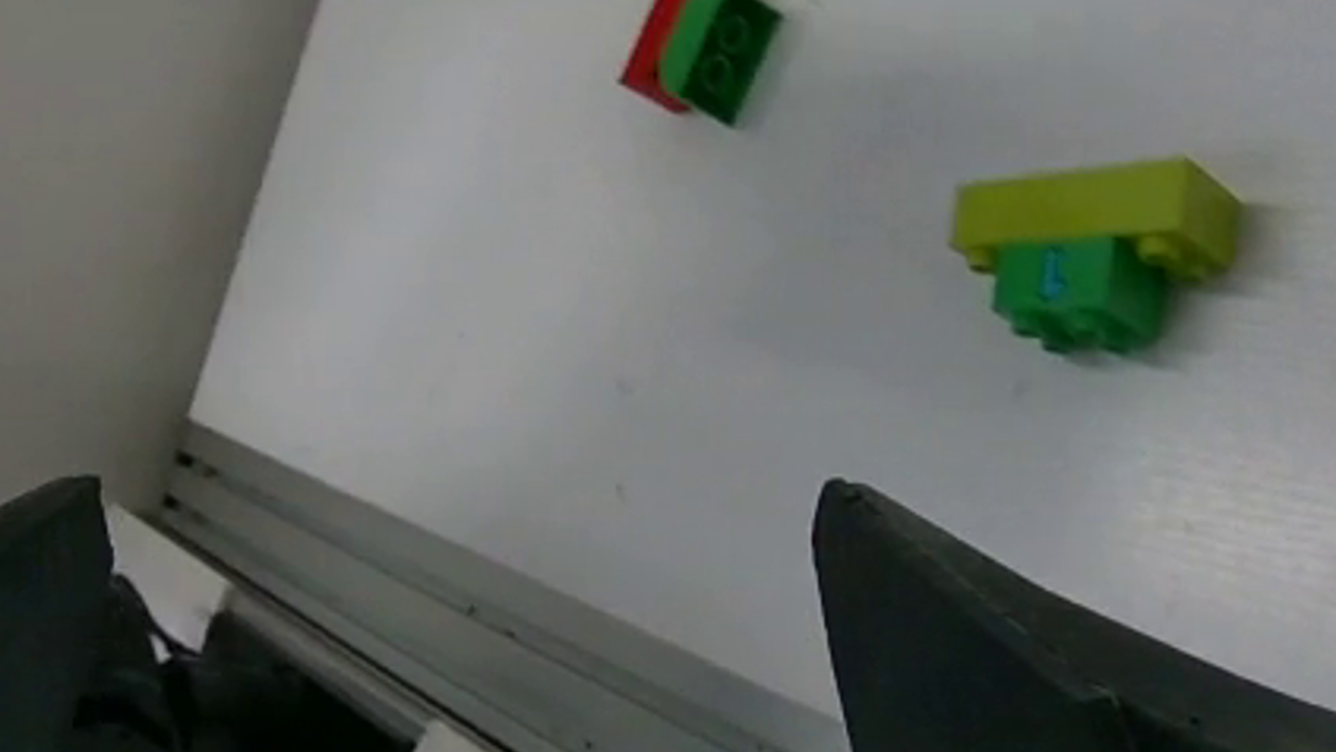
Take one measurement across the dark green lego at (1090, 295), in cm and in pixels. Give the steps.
Physical span: about 4.3 cm
Edges: (993, 295), (1167, 295)
Span in the image = 1167 - 993 = 174 px
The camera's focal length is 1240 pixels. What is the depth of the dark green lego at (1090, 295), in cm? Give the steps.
Depth = focal length * physical span / span in the image = 1240 * 4.3 / 174 = 30.6 cm
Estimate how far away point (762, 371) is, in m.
0.430
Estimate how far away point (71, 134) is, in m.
0.781
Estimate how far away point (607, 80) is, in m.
0.542
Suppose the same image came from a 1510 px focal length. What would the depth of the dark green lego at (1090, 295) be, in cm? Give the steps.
Depth = focal length * physical span / span in the image = 1510 * 4.3 / 174 = 37.3 cm
